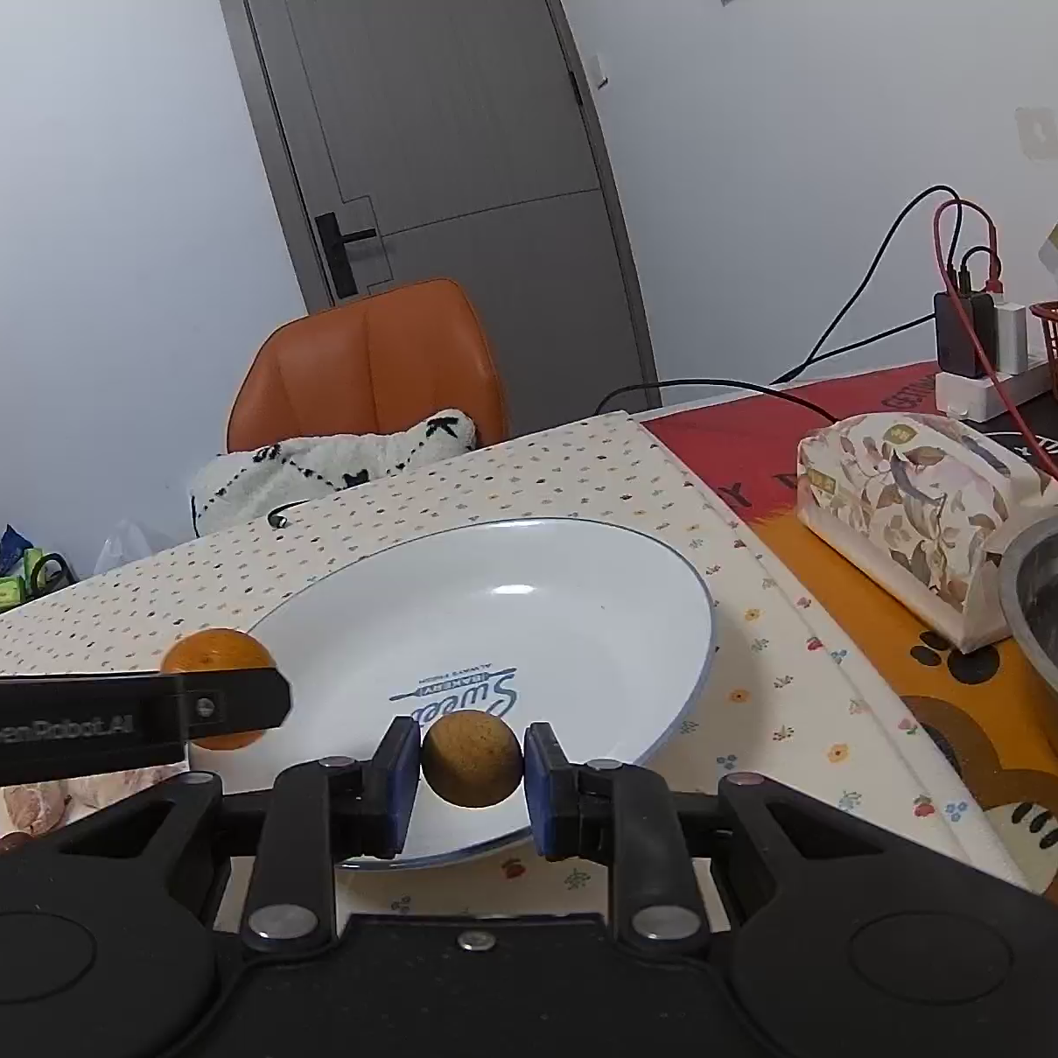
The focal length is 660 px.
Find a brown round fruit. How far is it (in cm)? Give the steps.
Location: (469, 756)
Opposite edges: (472, 710), (472, 808)
Size in the image = 808 - 710 = 98 px
Actual size ≈ 2.0 cm
Depth = focal length × actual size / size in the image = 660 × 2.0 / 98 = 13.5 cm
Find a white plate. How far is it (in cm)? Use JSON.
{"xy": [571, 626], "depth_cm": 27.8}
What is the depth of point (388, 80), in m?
1.315
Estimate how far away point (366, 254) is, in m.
1.523
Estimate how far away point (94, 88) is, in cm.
118.3
